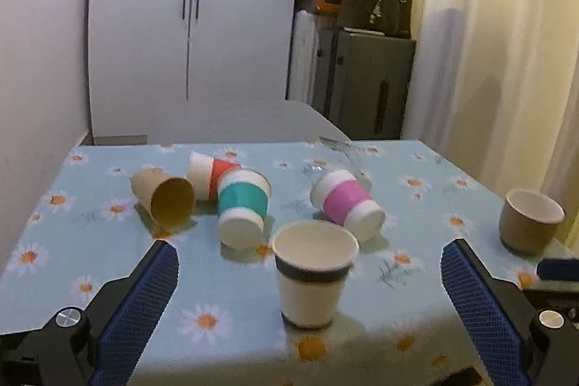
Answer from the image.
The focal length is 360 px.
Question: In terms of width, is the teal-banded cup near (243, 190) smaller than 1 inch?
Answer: no

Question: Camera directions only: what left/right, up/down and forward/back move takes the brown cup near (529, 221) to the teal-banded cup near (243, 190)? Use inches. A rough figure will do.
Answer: left 15, up 2, forward 1

